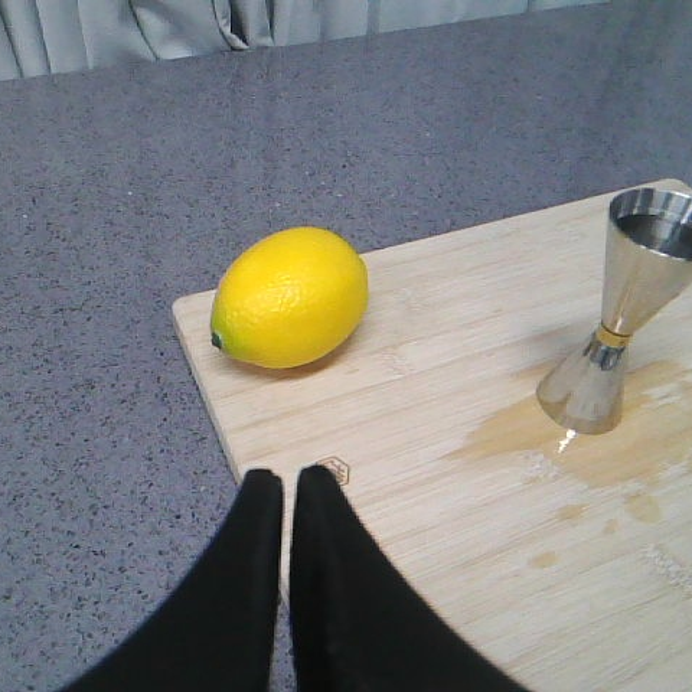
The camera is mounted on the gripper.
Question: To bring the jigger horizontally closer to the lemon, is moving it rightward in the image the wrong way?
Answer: yes

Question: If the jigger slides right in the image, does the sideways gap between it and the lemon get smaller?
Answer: no

